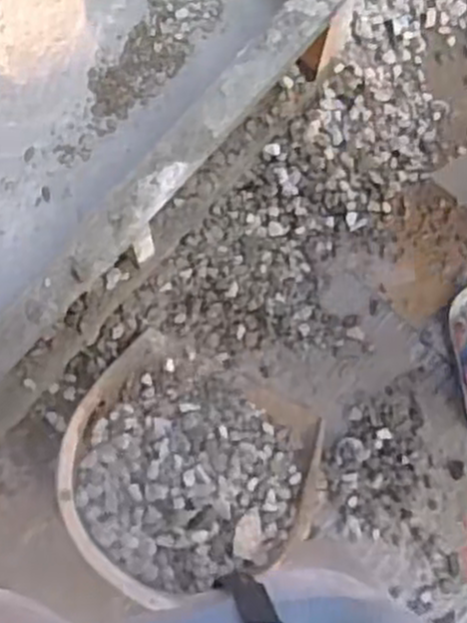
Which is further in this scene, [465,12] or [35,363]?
[465,12]

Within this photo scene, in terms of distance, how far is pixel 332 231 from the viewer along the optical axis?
1497 millimetres

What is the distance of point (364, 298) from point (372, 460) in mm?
293

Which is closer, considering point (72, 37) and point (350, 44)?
point (72, 37)

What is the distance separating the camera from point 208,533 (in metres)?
1.33

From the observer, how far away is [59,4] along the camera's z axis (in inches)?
48.65

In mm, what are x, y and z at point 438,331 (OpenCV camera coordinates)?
(380, 34, 1498)

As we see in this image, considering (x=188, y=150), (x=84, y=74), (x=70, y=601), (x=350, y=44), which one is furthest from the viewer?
(x=350, y=44)

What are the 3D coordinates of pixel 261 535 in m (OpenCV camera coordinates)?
(0.045, 0.357, 1.341)

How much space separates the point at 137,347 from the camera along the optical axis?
1.42 metres

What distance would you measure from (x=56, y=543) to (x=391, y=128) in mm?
967

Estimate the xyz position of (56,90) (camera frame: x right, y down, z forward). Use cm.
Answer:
(-28.4, -35.4, 122.3)

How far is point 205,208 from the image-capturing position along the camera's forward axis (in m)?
1.40

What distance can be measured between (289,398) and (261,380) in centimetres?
5.8

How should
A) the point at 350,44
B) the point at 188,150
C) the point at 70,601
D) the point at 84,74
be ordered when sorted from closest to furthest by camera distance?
the point at 188,150
the point at 84,74
the point at 70,601
the point at 350,44

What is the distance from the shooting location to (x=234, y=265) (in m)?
1.44

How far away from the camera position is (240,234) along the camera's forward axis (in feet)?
4.78

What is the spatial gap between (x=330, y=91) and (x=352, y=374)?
1.752ft

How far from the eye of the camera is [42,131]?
47.68 inches

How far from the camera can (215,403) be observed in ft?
4.69

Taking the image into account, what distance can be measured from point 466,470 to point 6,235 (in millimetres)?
898

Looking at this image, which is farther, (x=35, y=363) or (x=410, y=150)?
(x=410, y=150)

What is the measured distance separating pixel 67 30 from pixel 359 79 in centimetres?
58.0
